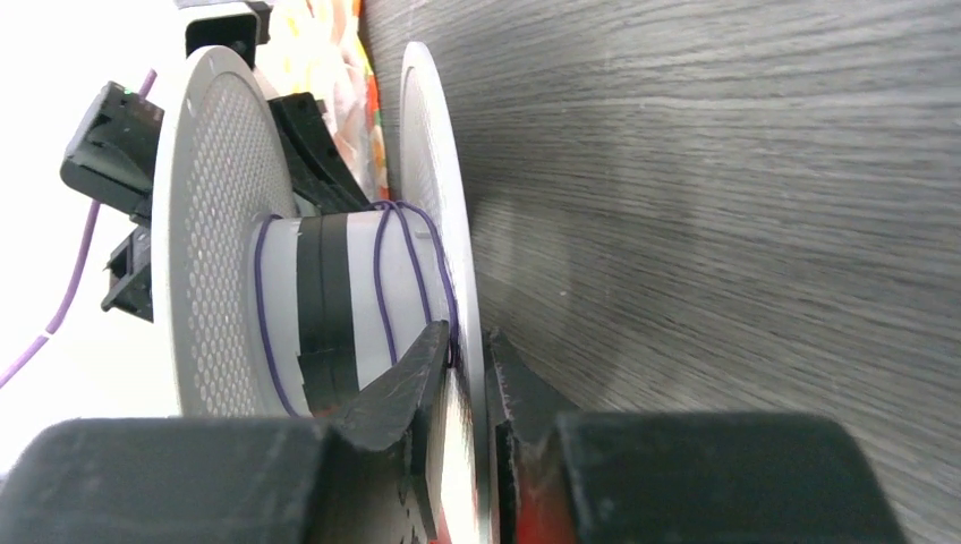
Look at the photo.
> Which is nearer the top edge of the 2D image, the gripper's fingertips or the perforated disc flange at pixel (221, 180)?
the perforated disc flange at pixel (221, 180)
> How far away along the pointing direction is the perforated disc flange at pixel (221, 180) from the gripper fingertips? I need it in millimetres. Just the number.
45
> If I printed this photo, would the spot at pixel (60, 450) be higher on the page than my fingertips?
no
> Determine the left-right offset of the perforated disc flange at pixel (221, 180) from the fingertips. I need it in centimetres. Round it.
8 to the left
